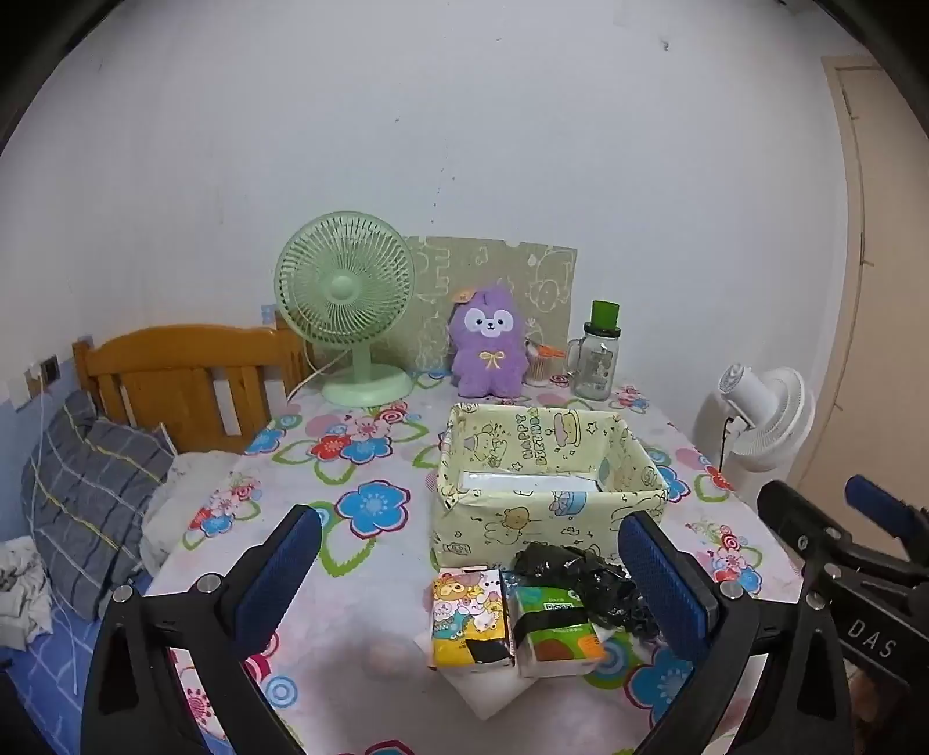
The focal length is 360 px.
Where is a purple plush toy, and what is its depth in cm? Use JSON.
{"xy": [485, 329], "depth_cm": 64.4}
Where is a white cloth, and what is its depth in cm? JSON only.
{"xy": [195, 475], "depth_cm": 50.0}
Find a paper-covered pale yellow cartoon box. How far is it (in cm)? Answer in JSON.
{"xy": [524, 475], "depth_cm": 41.8}
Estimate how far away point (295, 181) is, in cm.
57.4
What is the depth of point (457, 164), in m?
0.592
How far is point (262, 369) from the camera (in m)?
0.736
